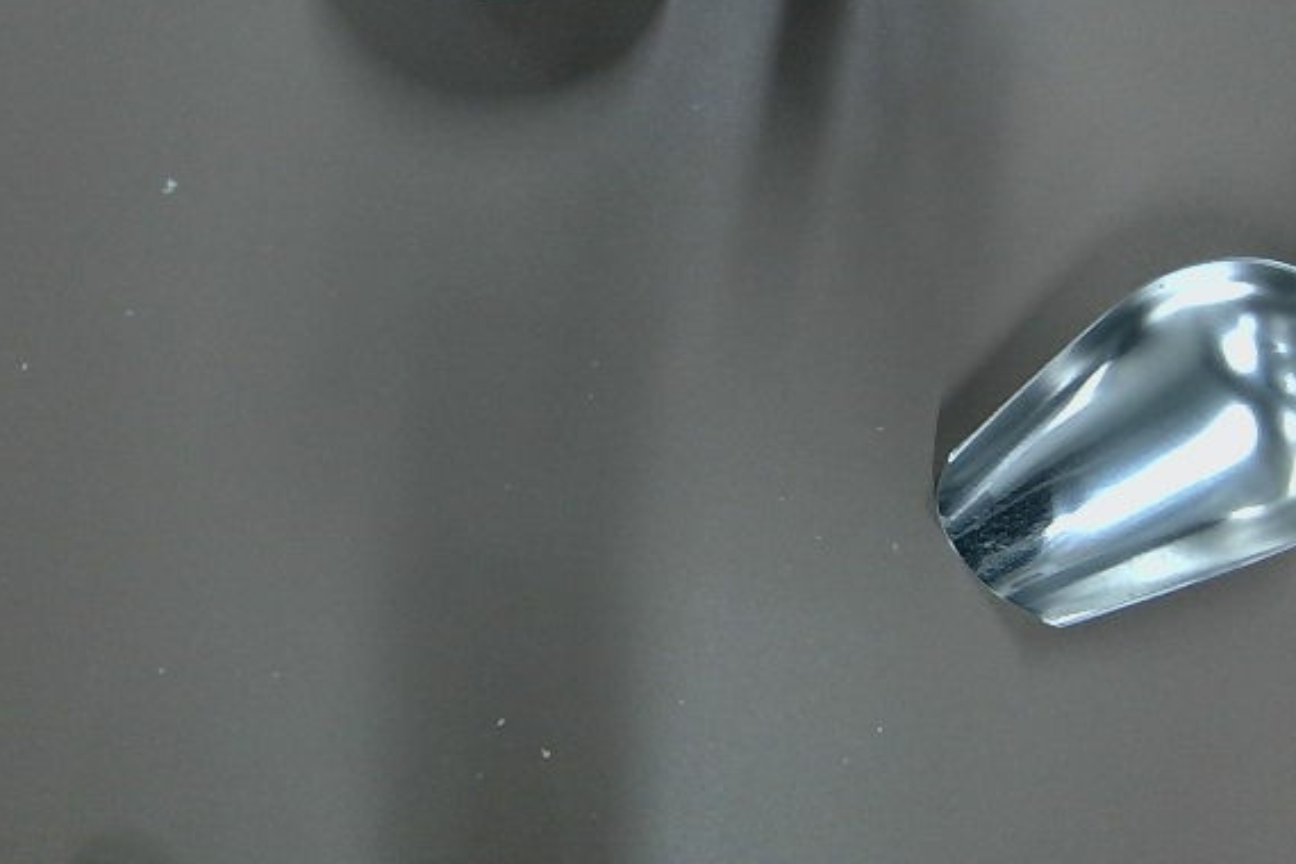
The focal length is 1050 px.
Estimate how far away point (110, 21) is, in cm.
39.3
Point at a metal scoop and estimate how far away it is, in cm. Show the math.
Location: (1219, 419)
Edges: (1139, 290), (1241, 565)
Apparent size = √((1241 − 1139)² + (565 − 290)²) = 293 px
Physical size ≈ 10.1 cm
Distance from the camera = focal length × physical size ÷ apparent size = 1050 × 10.1 ÷ 293 = 36.2 cm
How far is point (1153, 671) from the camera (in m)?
0.372
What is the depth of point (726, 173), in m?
0.387
